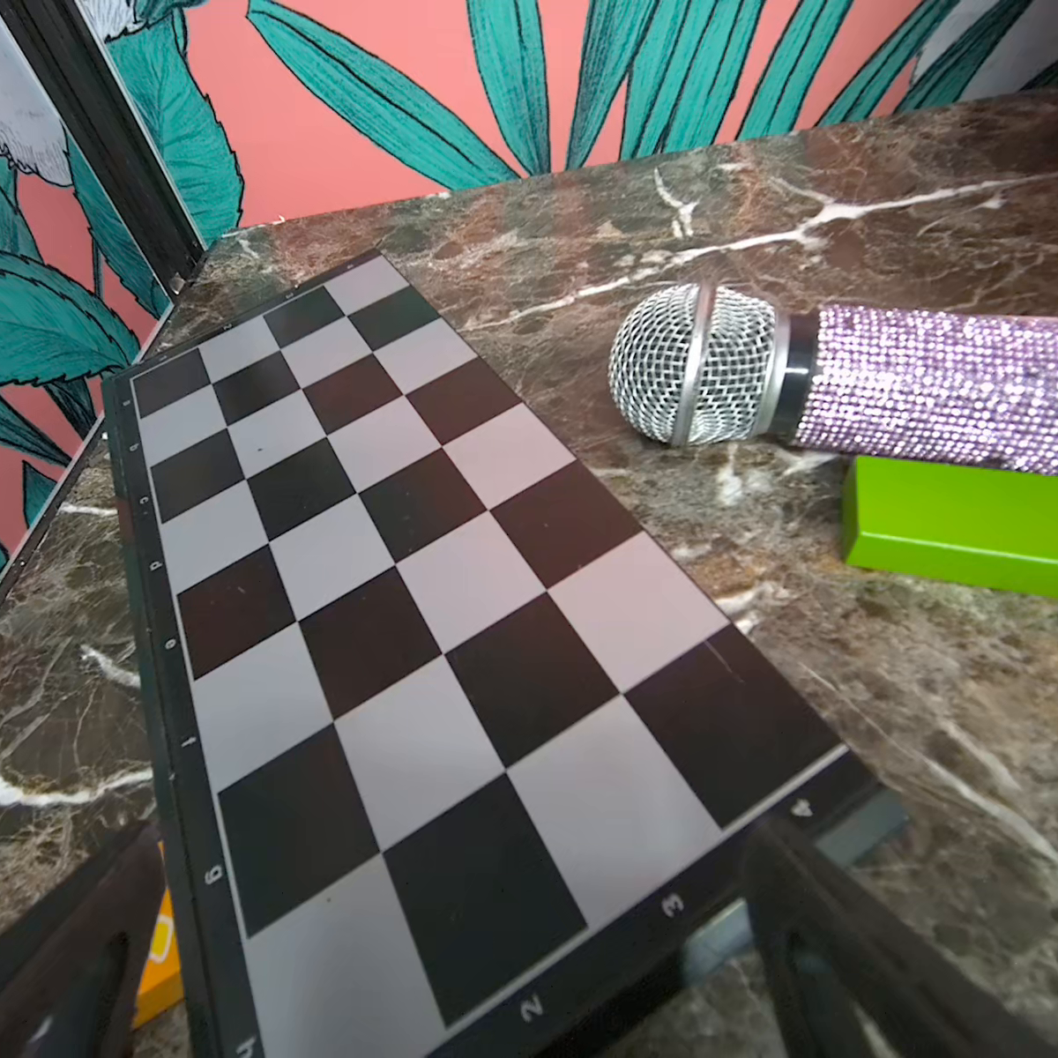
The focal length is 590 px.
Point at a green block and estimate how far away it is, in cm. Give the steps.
Pixel: (1031, 534)
Edges: (987, 587), (1000, 471)
Apparent size = sqrt((1000 - 987)^2 + (587 - 471)^2) = 117 px
Physical size ≈ 3.1 cm
Depth = focal length * physical size / apparent size = 590 * 3.1 / 117 = 15.6 cm
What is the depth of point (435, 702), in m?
0.145
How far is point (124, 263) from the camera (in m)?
0.414
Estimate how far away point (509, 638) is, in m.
0.151
